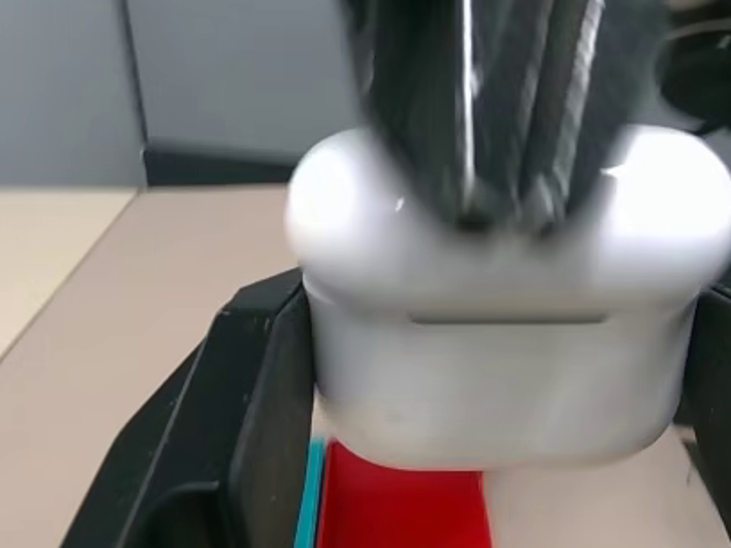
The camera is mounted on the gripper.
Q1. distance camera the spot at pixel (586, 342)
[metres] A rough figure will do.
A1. 0.08 m

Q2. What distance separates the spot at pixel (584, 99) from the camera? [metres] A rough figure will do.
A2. 0.07 m

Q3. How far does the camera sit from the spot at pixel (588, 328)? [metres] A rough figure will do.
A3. 0.08 m

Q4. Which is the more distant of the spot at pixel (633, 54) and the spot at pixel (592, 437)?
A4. the spot at pixel (592, 437)

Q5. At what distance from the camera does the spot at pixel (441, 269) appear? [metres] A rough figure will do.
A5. 0.07 m

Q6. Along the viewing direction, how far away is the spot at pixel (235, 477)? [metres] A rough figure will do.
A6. 0.06 m

